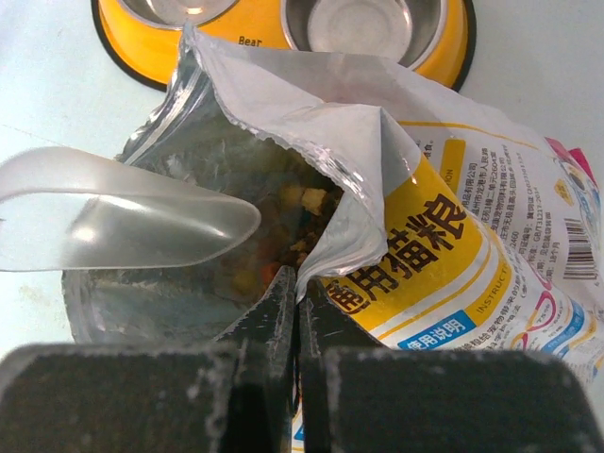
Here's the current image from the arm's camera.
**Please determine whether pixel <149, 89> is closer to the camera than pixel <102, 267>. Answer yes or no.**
no

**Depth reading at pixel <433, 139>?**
roughly 18.4 centimetres

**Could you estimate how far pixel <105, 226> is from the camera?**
roughly 18.7 centimetres

